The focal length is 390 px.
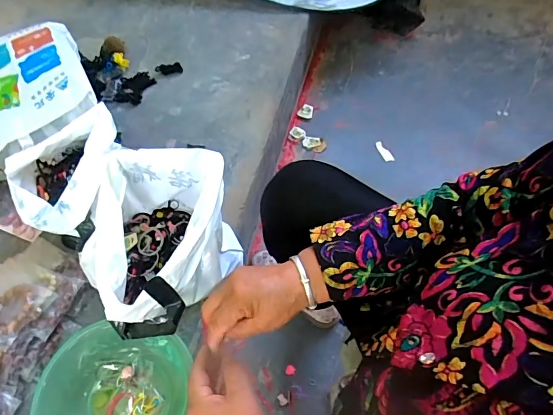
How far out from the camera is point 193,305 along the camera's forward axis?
0.694 meters

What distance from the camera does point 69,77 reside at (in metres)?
0.829

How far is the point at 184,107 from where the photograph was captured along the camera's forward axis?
38.67 inches

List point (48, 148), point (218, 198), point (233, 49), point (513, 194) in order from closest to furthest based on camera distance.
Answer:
point (513, 194) → point (218, 198) → point (48, 148) → point (233, 49)

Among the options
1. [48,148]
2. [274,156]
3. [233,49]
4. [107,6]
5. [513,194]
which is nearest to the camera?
[513,194]

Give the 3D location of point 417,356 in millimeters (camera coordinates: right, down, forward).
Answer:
(101, 107, 275)

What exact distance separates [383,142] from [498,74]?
526 mm

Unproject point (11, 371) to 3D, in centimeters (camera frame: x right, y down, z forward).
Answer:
(-42.6, 26.3, 59.1)

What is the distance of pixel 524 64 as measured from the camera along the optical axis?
1.395 metres

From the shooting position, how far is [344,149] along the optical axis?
1.162m

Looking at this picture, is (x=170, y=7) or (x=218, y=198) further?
(x=170, y=7)

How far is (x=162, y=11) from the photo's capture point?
4.028 ft

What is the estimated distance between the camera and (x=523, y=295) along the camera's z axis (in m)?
0.250

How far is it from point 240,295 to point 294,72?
889mm

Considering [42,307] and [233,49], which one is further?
[233,49]

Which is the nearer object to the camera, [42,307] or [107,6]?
[42,307]

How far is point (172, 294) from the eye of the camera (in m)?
0.560

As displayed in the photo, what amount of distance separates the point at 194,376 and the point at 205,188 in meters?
0.326

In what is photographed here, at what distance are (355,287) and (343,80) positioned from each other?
1084 millimetres

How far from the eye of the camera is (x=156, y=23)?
3.891 feet

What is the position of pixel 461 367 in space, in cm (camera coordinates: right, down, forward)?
(11.6, 10.1, 24.3)

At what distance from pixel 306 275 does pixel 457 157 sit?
93.0cm

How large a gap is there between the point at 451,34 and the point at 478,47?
4.13 inches
